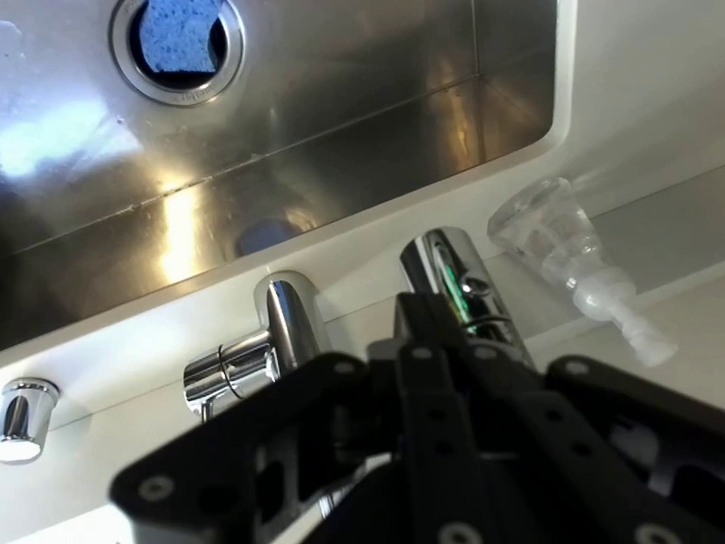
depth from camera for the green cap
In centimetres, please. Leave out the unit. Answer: Green cap not found.
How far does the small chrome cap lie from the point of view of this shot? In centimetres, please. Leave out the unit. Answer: 44.7
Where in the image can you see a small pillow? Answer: Small pillow not found.
